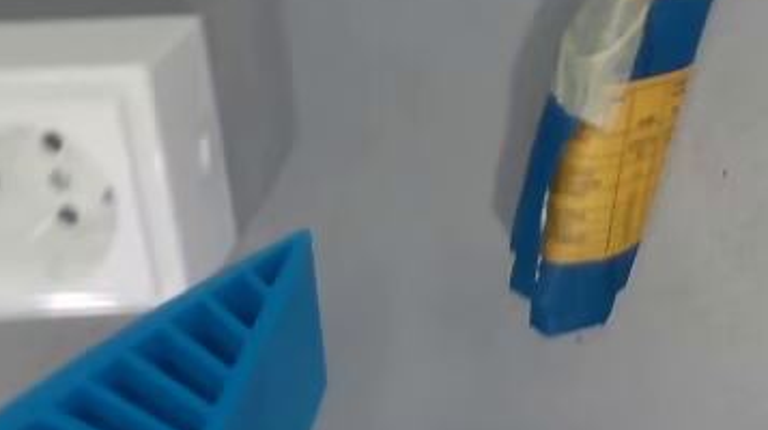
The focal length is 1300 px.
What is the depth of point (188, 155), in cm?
32.8
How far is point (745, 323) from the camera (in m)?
0.378
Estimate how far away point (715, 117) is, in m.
0.353
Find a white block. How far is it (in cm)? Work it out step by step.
Pixel: (59, 140)
Endpoints: (40, 22), (85, 313)
Apparent size = sqrt((85 - 40)^2 + (313 - 22)^2) = 294 px
Physical size: about 7.8 cm
Depth = focal length * physical size / apparent size = 1300 * 7.8 / 294 = 34.5 cm
